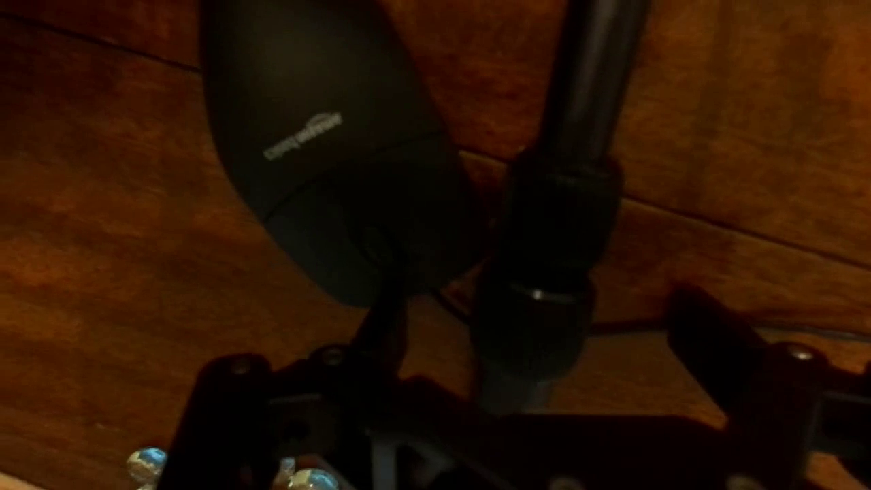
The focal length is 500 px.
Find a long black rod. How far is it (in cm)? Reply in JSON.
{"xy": [603, 24], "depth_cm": 11.5}
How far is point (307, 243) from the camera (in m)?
0.129
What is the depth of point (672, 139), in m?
0.140
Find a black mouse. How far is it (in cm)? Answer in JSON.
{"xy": [337, 152], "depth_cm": 11.7}
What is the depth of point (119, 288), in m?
0.178
